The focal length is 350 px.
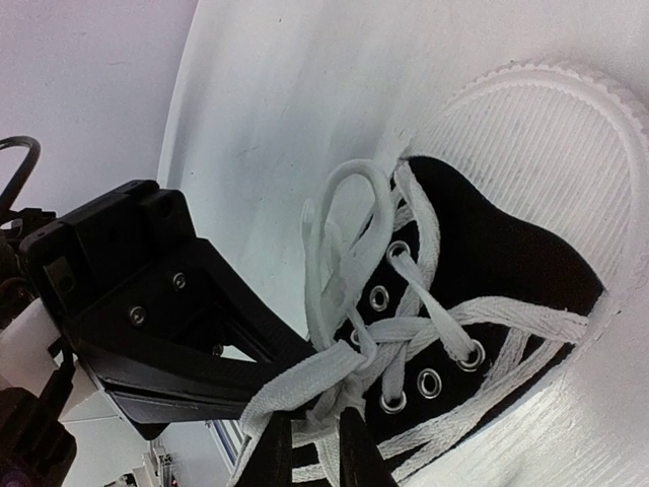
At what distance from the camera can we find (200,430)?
421mm

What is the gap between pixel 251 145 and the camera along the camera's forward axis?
28.4 cm

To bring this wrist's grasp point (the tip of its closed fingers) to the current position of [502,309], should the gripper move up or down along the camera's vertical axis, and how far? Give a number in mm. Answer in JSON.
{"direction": "up", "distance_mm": 35}

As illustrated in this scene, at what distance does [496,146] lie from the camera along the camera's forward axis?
0.271ft

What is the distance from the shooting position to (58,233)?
3.95 inches

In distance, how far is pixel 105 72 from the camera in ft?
1.514

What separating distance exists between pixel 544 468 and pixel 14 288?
249mm

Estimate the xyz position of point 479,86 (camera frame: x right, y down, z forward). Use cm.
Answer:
(4.7, -4.6, 8.7)

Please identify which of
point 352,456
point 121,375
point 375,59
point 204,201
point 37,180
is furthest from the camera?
point 37,180

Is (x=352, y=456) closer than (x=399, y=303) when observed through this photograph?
Yes

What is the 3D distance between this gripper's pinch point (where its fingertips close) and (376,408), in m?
0.017

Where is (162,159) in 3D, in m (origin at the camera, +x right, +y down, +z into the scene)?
(-0.278, -0.153, 0.577)

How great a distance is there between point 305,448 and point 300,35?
0.253m

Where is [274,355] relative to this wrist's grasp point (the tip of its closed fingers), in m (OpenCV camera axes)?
(-0.016, -0.016, 0.013)

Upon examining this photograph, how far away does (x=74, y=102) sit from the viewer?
1.513 ft

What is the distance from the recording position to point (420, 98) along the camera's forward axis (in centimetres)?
14.9

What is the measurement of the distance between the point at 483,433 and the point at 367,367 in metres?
0.075

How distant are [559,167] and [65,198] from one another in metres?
0.721

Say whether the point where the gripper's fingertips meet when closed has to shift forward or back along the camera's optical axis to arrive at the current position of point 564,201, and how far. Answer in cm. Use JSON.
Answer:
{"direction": "back", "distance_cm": 2.6}

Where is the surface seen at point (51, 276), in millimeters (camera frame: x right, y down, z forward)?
(-95, 11, 100)

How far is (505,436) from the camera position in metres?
0.115

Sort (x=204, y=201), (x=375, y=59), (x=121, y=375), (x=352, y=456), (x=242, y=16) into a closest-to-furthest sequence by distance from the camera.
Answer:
1. (x=352, y=456)
2. (x=121, y=375)
3. (x=375, y=59)
4. (x=242, y=16)
5. (x=204, y=201)

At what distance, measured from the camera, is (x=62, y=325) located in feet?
0.340

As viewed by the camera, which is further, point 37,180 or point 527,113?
point 37,180

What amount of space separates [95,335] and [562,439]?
170 millimetres

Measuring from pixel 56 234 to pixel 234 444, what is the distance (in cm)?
29.7
